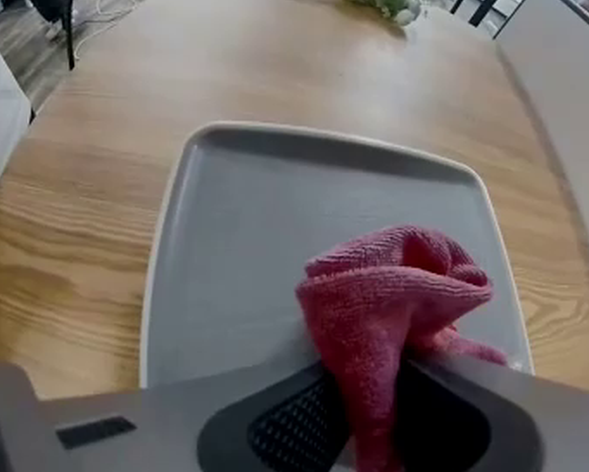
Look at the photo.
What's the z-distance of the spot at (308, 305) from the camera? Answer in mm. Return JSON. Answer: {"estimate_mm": 90}
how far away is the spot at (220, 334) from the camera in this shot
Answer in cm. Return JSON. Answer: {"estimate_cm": 10.5}
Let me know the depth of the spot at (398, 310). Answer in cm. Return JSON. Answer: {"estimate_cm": 8.1}
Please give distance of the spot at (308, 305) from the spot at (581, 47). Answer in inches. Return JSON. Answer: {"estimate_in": 29.0}
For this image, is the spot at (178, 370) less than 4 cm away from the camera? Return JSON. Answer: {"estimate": false}
